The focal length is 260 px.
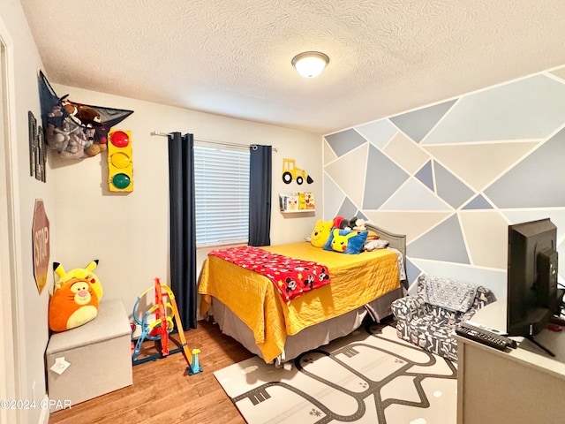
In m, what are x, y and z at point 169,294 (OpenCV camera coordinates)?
(-1.04, 0.76, 2.40)

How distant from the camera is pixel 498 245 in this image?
2.37 meters

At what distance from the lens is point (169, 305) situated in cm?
253

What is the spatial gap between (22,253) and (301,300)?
1.70 meters

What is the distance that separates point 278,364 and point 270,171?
220 cm

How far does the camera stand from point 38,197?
1.62 m

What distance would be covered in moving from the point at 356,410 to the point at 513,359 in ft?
3.37

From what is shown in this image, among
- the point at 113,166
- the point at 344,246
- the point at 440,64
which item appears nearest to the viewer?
the point at 440,64

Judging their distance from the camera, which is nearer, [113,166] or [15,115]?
[15,115]

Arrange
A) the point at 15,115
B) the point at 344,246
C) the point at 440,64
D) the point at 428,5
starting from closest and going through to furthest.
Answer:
the point at 15,115 < the point at 428,5 < the point at 440,64 < the point at 344,246

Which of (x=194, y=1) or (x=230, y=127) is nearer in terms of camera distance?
(x=194, y=1)

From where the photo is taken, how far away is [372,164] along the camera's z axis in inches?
134

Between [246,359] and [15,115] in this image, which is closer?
[15,115]

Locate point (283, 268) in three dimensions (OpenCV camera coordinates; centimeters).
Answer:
(1, 48, 221)

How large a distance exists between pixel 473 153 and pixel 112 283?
3713mm

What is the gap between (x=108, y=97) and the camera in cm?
248

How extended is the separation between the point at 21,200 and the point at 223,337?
81.5 inches

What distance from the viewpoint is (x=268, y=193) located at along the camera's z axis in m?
3.43

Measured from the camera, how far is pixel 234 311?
7.73ft

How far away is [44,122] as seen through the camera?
1.84m

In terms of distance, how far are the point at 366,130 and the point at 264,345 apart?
285cm

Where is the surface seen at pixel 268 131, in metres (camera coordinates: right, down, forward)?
(-0.18, -1.09, 3.53)

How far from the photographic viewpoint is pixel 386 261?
2.87 meters
